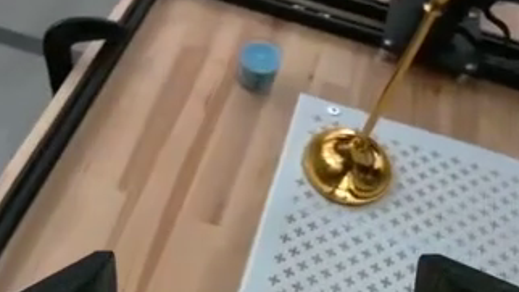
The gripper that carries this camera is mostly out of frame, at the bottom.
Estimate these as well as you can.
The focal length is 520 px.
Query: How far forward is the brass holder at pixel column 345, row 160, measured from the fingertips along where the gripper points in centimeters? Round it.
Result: 27
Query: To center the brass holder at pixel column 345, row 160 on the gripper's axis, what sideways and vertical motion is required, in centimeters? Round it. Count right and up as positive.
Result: 8, -5
